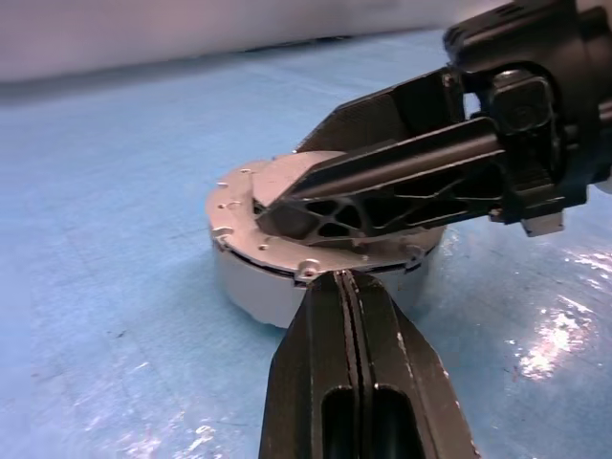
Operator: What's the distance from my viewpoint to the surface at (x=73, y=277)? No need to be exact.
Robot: approximately 159 mm
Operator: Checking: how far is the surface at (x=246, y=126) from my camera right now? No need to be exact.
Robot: approximately 301 mm
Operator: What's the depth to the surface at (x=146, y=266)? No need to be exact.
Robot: approximately 166 mm
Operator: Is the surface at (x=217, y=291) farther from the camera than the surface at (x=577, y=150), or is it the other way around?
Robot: the surface at (x=217, y=291)
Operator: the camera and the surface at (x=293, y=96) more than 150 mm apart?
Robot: yes
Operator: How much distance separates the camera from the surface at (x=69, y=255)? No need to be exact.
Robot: approximately 170 mm
